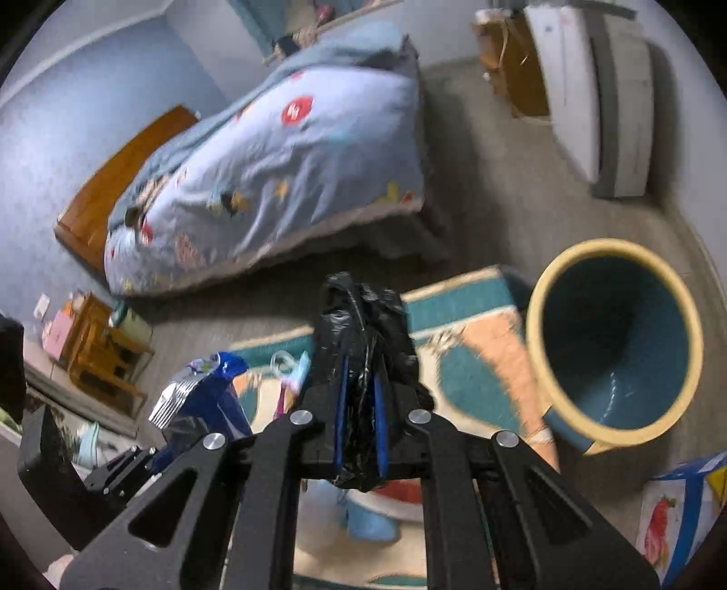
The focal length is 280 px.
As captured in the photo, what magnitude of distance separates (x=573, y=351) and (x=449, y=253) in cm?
38.4

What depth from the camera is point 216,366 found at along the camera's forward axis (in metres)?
0.18

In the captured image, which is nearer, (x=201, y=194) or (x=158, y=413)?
(x=158, y=413)

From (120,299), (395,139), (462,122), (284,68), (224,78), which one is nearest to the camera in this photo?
(395,139)

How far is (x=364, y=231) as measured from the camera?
583 mm

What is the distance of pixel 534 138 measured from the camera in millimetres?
830

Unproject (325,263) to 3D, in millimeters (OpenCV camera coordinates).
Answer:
(-116, -116, 926)

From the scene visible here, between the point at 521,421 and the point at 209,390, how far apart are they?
295 mm

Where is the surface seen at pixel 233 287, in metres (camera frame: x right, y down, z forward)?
(-0.546, -0.046, 1.126)

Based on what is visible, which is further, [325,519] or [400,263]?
[400,263]

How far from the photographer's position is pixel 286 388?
0.37 metres

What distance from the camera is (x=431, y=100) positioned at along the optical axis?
1.44 m

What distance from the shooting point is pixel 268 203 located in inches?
22.30

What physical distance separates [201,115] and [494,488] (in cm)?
341.5

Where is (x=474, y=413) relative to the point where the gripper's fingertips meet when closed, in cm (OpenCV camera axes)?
(12.7, 9.4, 14.6)

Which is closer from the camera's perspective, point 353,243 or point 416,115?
point 416,115

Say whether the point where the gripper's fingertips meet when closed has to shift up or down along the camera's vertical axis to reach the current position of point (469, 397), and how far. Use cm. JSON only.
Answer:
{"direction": "down", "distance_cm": 7.8}

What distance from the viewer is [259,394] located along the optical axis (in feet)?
1.42

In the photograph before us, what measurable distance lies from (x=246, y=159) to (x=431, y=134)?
3.249 feet

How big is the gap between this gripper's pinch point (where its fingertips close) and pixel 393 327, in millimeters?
28

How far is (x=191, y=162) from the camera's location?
0.72 metres

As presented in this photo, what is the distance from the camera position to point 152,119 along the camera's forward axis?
166.6 cm

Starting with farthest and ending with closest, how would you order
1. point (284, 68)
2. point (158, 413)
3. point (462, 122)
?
1. point (462, 122)
2. point (284, 68)
3. point (158, 413)

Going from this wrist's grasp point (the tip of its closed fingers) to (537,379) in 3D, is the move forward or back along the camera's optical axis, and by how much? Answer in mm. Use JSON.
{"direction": "forward", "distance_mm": 108}

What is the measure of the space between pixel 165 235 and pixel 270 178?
59.7 cm

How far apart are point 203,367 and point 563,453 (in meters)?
0.55

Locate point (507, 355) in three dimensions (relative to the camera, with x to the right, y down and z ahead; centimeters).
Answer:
(17.3, 6.7, 29.0)
